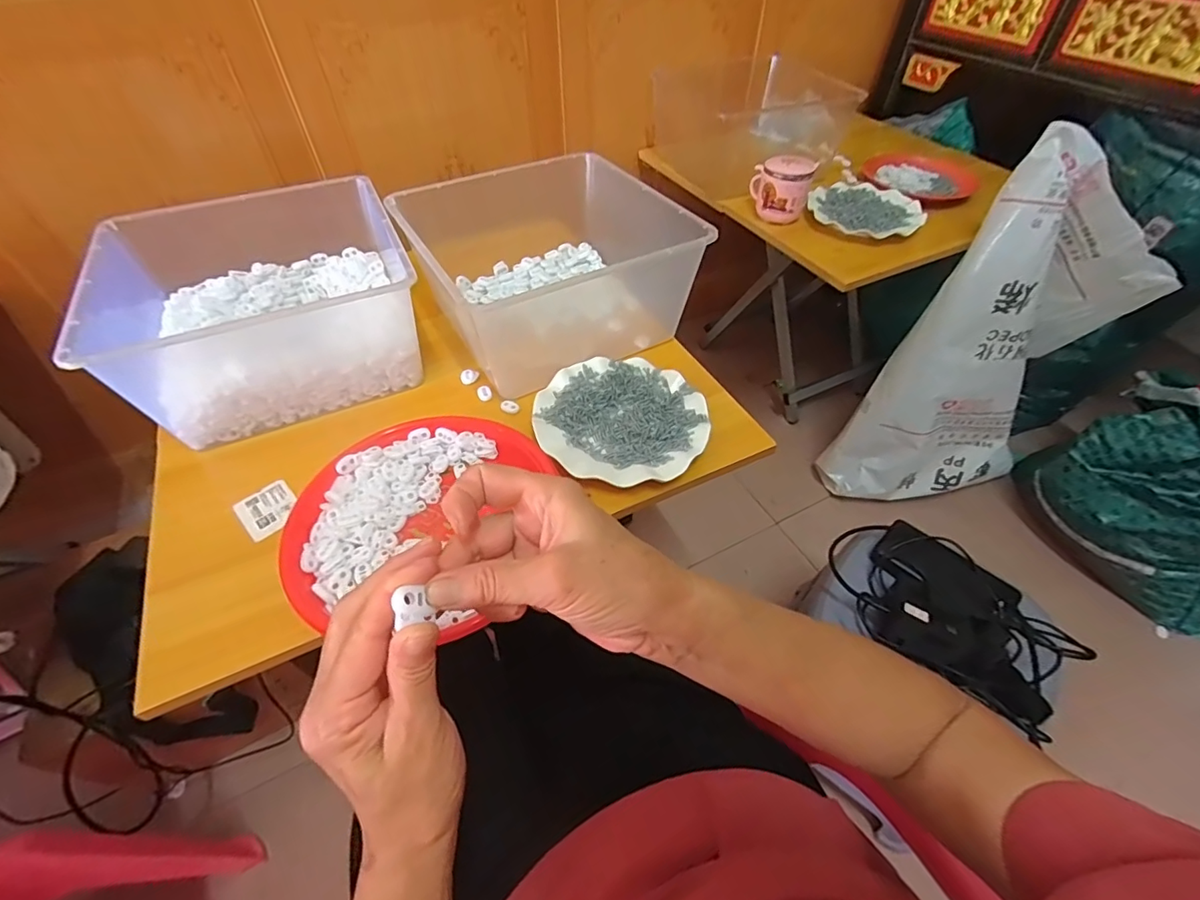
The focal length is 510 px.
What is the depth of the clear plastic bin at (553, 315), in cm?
64.1
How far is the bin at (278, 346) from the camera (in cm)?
61.1
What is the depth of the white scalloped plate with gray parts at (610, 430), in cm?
56.8
